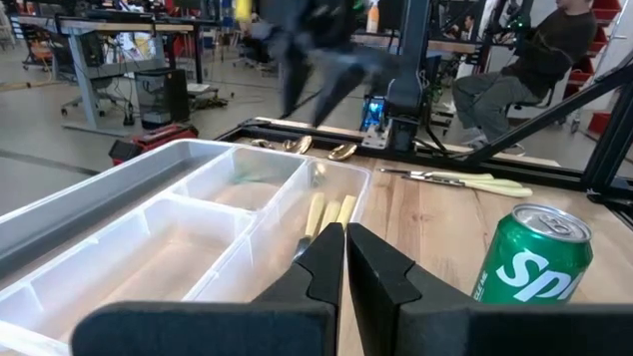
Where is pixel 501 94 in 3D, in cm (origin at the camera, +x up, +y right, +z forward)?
(57.5, 127.1, 220.5)

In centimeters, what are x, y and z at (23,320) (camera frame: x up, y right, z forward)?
(-10.9, -22.3, 24.4)

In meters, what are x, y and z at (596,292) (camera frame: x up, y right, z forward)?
(-0.128, 0.312, 0.354)

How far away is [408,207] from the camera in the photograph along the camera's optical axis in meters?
0.506

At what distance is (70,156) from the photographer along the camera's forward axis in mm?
2677

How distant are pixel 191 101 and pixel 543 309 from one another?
4360mm

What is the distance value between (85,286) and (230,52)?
19.333ft

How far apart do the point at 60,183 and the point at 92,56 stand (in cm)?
158.2

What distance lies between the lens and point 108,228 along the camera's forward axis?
1.017ft

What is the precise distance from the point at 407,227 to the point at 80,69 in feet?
12.033

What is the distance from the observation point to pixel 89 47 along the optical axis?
309.2 cm

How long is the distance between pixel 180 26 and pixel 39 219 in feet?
12.024

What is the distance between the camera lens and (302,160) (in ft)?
1.633

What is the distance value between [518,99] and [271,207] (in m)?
2.410

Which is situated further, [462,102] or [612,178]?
[462,102]

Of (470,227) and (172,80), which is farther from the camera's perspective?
(172,80)

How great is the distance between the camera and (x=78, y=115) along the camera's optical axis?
3675mm

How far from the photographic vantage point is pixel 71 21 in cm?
282.0

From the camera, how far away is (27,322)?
24.7cm

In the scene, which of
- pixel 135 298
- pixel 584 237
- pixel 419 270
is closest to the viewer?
pixel 419 270

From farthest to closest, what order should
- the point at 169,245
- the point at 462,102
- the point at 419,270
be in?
the point at 462,102 > the point at 169,245 > the point at 419,270

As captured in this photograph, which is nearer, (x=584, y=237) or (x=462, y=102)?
(x=584, y=237)

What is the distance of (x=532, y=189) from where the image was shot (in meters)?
0.598
